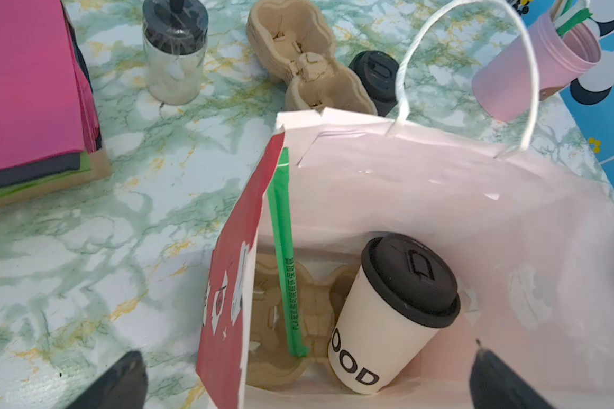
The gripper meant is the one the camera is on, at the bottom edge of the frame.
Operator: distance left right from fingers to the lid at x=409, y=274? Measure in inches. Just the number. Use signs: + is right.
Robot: 3.2
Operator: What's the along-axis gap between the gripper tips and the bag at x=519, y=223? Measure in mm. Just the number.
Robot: 149
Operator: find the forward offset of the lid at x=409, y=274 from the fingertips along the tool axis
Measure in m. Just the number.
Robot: 0.144
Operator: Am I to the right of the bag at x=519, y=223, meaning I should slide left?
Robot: Nope.
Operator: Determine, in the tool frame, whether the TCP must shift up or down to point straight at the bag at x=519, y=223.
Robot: down
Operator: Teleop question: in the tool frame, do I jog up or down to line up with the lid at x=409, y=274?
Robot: down
